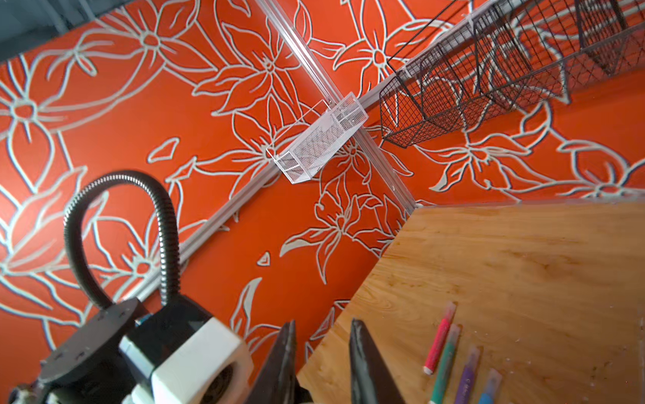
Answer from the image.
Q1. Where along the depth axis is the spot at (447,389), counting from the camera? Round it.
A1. 17 inches

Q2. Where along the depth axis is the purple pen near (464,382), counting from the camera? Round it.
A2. 16 inches

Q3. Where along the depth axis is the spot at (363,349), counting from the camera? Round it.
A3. 3 inches

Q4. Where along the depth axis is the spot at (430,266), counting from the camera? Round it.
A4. 26 inches

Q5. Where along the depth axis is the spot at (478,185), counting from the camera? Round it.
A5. 27 inches

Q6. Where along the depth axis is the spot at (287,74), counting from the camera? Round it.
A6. 31 inches

